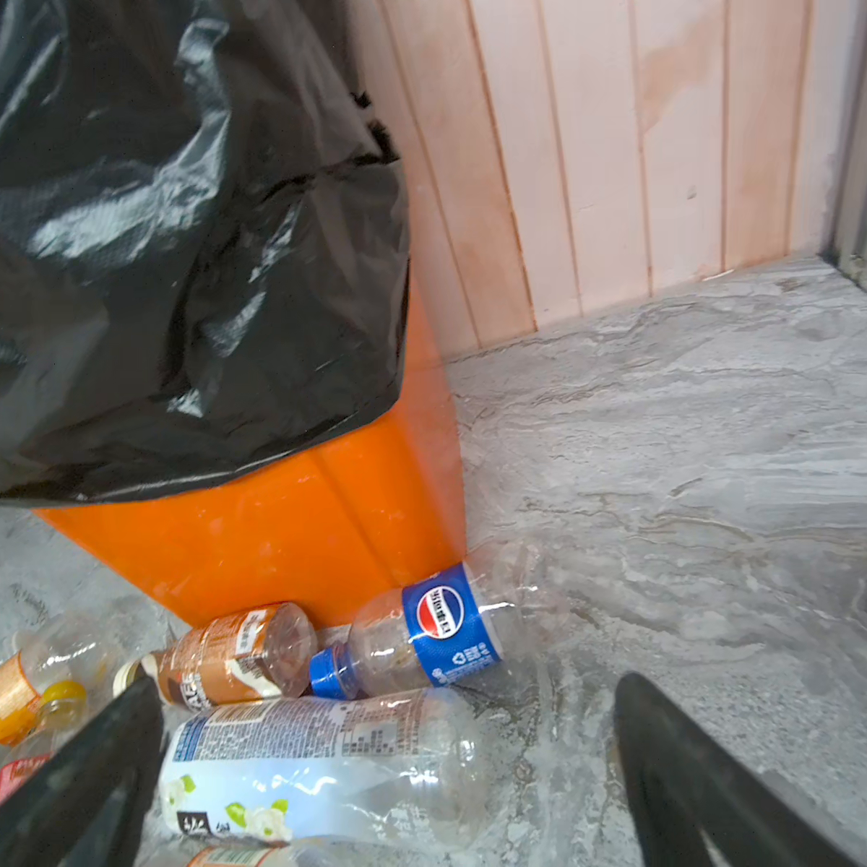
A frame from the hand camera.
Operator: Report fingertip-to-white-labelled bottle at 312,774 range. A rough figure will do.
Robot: 180 millimetres.
